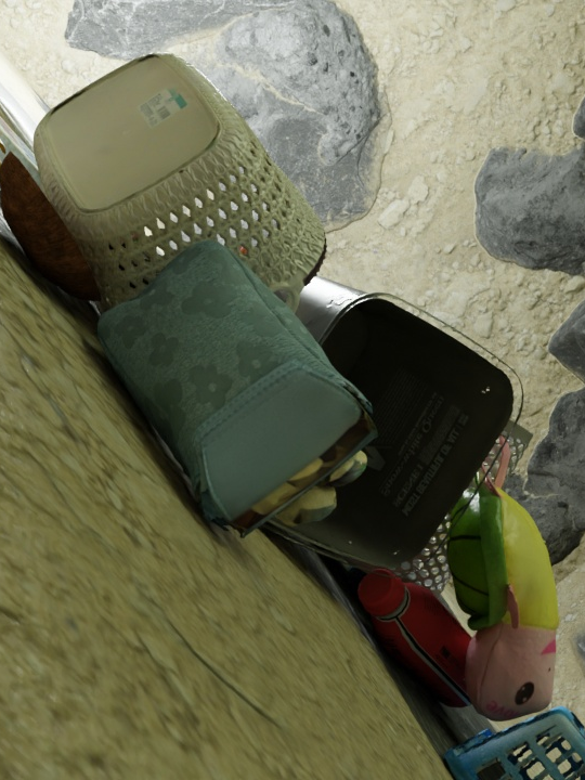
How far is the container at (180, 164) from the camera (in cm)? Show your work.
Edge pixels: (43, 190), (301, 192)
Real size ≈ 19.8 cm
Apparent size = √((301 - 43)² + (192 - 190)²) = 258 px
Focal length ≈ 990 px
Depth = focal length · real size / apparent size = 990 · 19.8 / 258 = 76.0 cm
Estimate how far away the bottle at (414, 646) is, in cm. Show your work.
Edge pixels: (357, 591), (470, 705)
Real size ≈ 13.9 cm
Apparent size = √((470 - 357)² + (705 - 591)²) = 161 px
Depth = focal length · real size / apparent size = 990 · 13.9 / 161 = 85.5 cm
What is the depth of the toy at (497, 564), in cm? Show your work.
Edge pixels: (504, 441), (542, 710)
Real size ≈ 23.1 cm
Apparent size = √((542 - 504)² + (710 - 441)²) = 272 px
Depth = focal length · real size / apparent size = 990 · 23.1 / 272 = 84.1 cm
